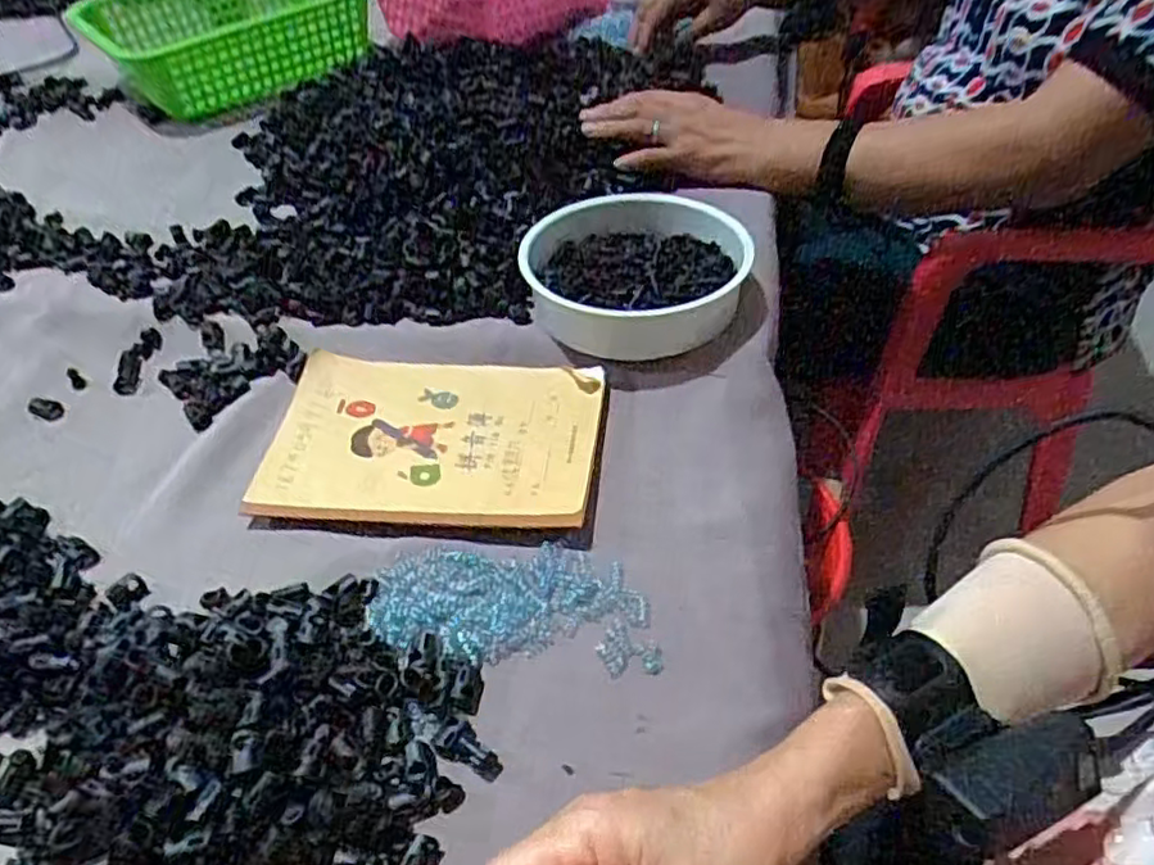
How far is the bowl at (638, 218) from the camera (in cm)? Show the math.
Edges: (516, 259), (755, 259)
Physical size ≈ 17.9 cm
Size in the image = 755 − 516 = 239 px
Focal length ≈ 800 px
Distance from the camera = focal length × physical size ÷ size in the image = 800 × 17.9 ÷ 239 = 59.9 cm
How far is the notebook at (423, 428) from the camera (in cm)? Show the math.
Edges: (273, 434), (596, 455)
Physical size ≈ 21.1 cm
Size in the image = √((596 − 273)² + (455 − 434)²) = 324 px
Distance from the camera = focal length × physical size ÷ size in the image = 800 × 21.1 ÷ 324 = 52.1 cm
